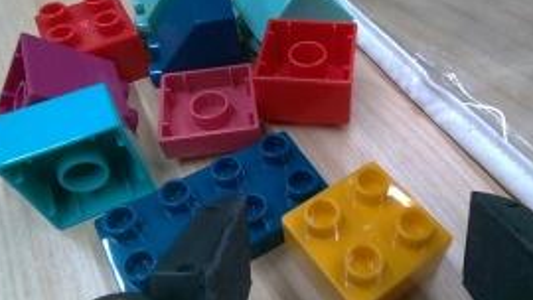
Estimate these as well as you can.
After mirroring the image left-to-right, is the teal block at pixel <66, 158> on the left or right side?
Right.
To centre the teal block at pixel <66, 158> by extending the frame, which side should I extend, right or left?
Left.
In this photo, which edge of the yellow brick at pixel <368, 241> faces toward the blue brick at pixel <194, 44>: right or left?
Left.
